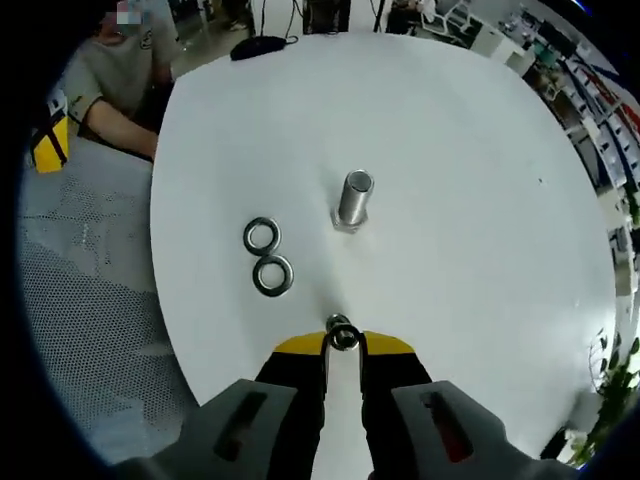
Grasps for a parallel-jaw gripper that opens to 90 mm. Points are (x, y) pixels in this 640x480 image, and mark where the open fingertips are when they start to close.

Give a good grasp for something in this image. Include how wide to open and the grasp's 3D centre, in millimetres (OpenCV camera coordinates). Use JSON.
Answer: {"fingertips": [[315, 196], [391, 212]], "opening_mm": 58, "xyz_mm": [12, -26, 156]}

